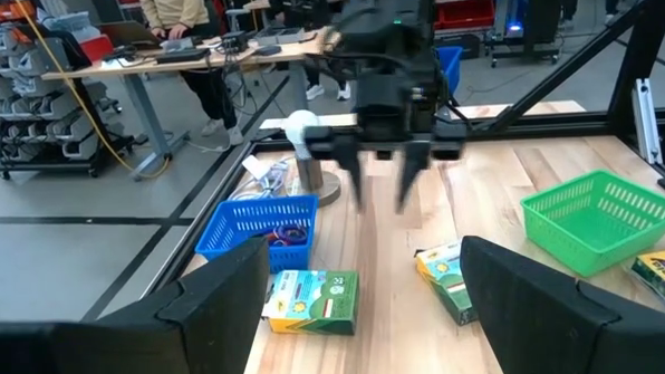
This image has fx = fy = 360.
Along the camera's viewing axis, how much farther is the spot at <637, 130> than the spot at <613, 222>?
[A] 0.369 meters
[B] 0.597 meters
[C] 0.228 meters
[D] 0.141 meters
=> D
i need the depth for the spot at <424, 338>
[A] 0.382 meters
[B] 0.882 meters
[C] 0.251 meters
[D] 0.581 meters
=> A
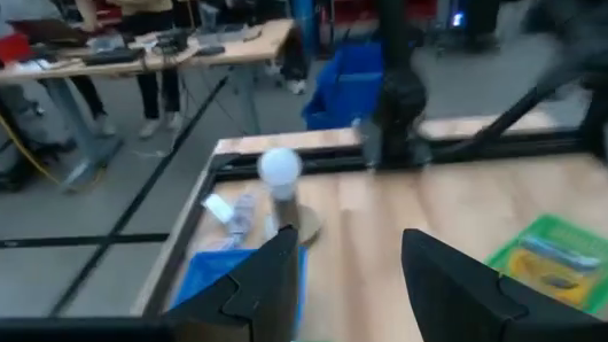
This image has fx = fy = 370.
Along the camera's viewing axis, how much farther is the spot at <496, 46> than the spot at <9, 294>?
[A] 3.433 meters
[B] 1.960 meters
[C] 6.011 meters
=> B
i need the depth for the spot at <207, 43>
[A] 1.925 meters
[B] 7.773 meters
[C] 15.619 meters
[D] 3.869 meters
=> A
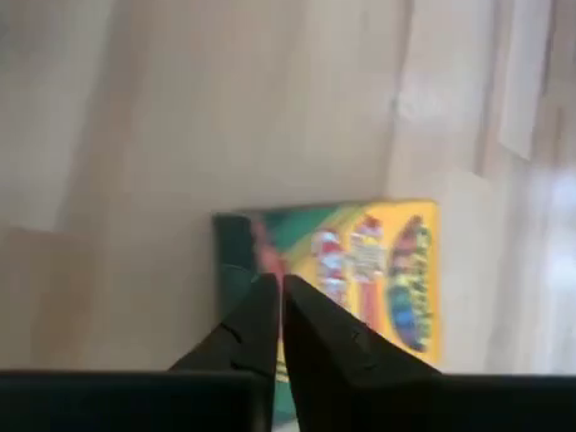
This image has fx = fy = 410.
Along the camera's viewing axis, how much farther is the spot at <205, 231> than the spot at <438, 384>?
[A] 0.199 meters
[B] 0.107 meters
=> B
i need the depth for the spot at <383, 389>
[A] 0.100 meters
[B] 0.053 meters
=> B
